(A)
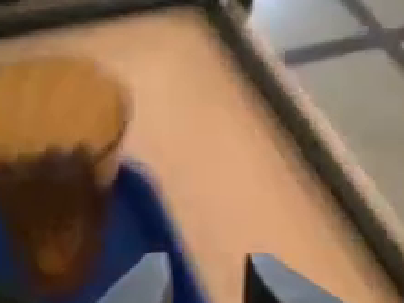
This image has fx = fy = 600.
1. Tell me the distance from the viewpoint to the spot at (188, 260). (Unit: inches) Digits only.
17.8
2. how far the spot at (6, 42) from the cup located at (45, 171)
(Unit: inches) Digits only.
13.7
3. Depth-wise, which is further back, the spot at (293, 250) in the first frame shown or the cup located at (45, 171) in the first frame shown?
spot at (293, 250) in the first frame shown
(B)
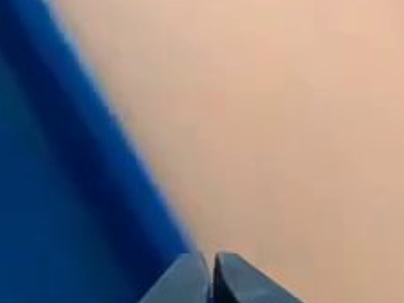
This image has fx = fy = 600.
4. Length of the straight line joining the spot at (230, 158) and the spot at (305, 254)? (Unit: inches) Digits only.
1.7
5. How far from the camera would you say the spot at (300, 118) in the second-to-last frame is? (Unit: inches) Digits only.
23.2
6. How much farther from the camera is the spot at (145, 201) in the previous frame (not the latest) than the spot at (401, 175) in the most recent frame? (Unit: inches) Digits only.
10.2
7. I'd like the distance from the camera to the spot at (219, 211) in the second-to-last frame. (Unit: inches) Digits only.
20.5
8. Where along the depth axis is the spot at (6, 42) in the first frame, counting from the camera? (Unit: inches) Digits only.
24.9
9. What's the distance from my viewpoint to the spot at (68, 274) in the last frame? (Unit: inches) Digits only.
7.9
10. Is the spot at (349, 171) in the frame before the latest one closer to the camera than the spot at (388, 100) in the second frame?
no
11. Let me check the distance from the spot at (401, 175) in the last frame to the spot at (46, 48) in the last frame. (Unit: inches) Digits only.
5.3
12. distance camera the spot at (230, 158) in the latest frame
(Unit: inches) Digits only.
8.9
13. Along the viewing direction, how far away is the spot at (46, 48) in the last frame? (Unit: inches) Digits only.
7.9
